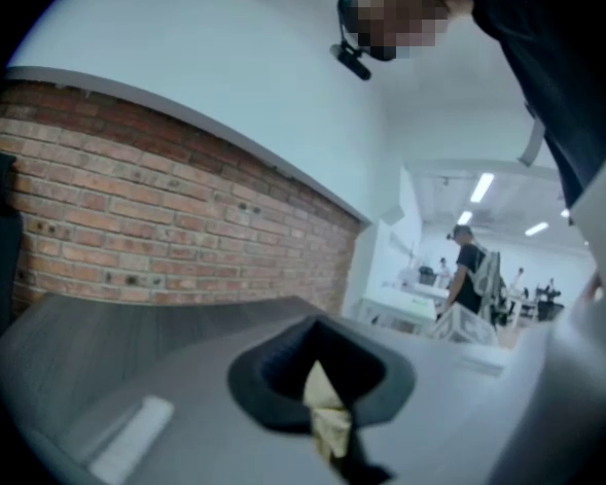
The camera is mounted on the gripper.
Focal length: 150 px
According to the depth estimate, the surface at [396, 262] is 2.69 meters from the camera.
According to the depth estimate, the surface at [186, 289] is 0.51 meters from the camera.
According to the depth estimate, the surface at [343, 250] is 1.26 meters from the camera.
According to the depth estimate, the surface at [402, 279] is 2.09 meters from the camera.
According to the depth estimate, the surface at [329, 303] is 1.23 meters from the camera.
